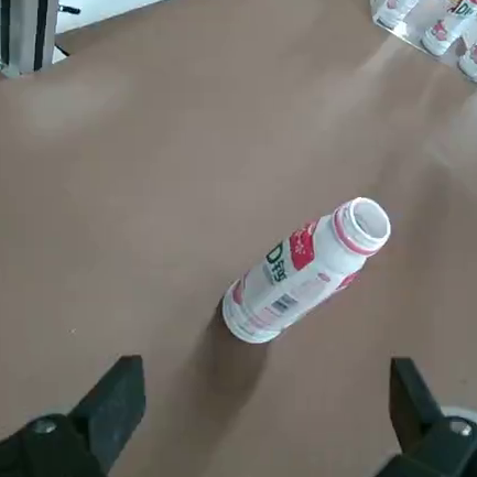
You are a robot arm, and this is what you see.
Distance from the claw tips to the bottle at <316, 262> is estimated at 15 cm.
